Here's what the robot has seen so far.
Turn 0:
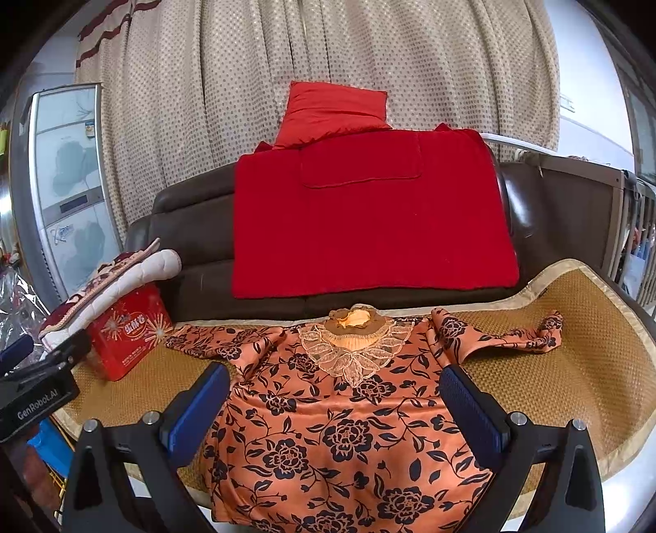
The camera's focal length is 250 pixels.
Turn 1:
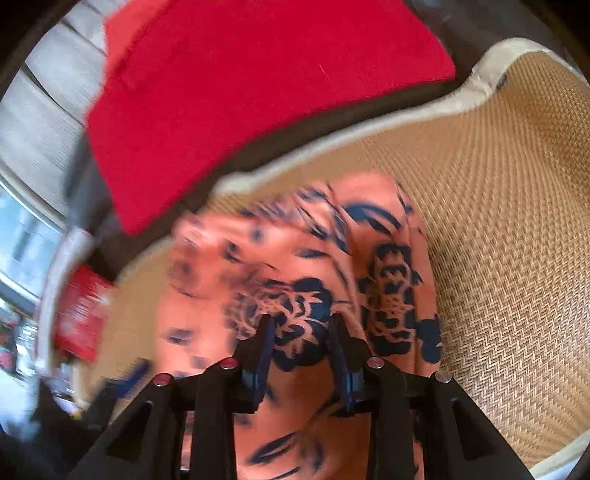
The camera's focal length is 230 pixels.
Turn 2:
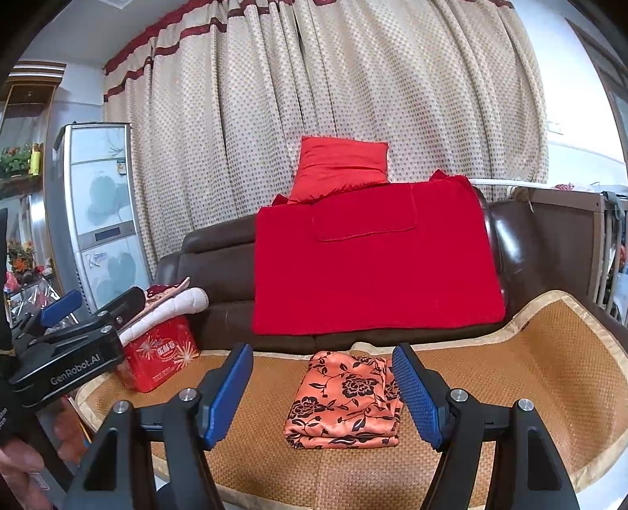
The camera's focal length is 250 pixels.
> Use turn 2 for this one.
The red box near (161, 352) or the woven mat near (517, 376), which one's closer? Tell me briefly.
The woven mat, I think.
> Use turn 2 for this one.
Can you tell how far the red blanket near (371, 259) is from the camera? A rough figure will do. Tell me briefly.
Roughly 80 centimeters from the viewpoint.
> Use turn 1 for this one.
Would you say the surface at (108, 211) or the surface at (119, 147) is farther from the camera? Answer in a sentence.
The surface at (108, 211) is further away.
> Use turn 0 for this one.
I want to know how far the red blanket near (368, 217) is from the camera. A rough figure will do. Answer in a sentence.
That's 67 centimeters.
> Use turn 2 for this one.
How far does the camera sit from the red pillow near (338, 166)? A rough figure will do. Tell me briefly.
Approximately 104 centimeters.
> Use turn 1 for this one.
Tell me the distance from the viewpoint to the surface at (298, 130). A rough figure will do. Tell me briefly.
36 centimeters, roughly.
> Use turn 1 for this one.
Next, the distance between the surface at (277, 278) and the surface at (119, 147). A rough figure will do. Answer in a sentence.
They're about 63 centimeters apart.
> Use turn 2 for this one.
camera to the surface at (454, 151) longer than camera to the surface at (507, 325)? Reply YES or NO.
YES.
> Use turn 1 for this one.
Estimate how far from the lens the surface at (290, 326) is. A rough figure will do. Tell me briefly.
11 centimeters, roughly.
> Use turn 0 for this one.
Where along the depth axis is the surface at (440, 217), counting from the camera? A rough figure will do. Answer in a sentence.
The depth is 65 centimeters.
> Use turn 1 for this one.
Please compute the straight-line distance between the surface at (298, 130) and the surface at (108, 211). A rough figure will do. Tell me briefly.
About 62 centimeters apart.
